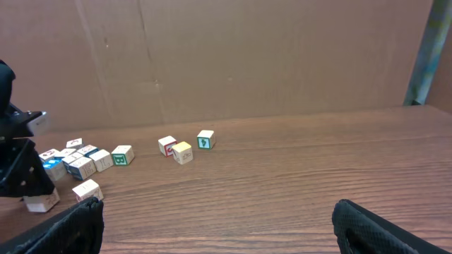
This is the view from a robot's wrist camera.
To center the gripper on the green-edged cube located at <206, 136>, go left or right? Left.
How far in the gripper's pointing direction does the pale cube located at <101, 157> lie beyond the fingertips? Approx. 0.308 m.
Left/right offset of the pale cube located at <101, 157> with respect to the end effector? Just about 0.243 m to the left.
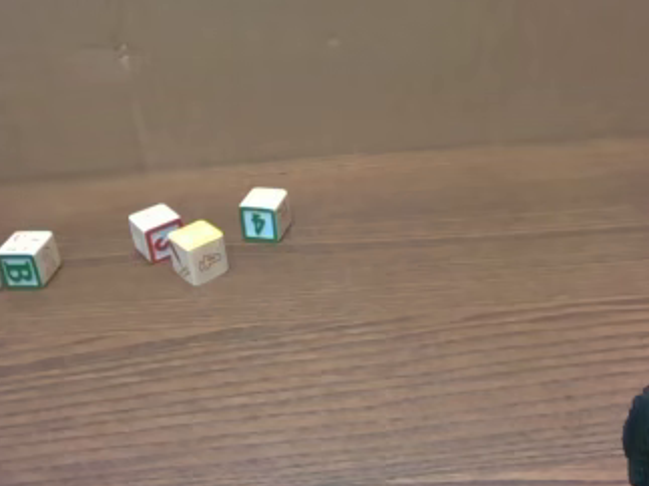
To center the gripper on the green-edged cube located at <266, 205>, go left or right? Left.
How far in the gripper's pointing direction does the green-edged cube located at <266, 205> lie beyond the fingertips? Approx. 0.364 m.
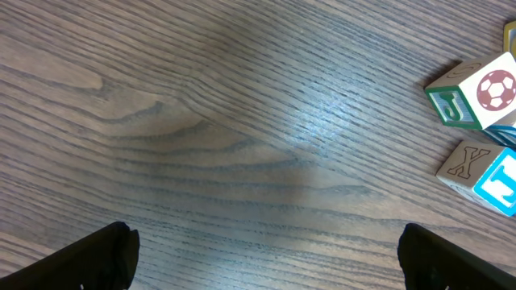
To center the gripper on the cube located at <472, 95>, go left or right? Right.
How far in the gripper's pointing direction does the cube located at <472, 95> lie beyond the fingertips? Approx. 0.064 m.
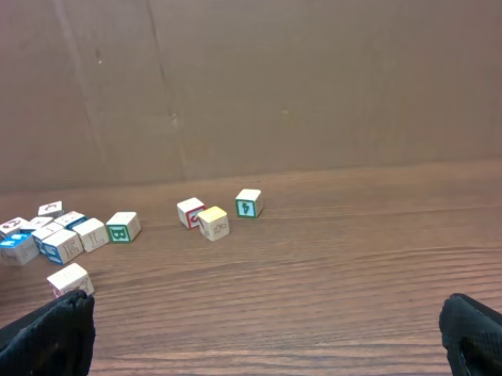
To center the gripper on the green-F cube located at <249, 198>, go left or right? Left.
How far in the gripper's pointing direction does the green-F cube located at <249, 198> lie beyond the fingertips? Approx. 0.359 m.
